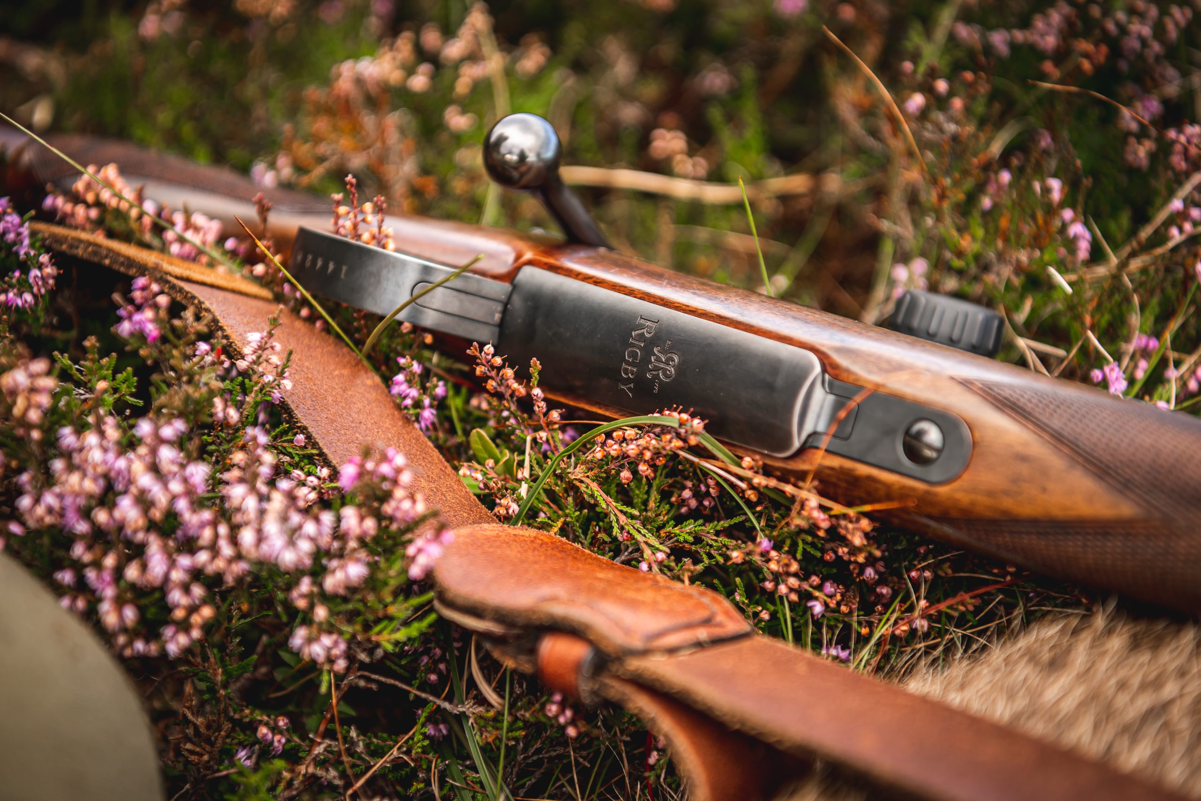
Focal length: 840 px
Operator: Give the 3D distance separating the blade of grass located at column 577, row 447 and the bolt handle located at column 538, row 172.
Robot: 0.068m
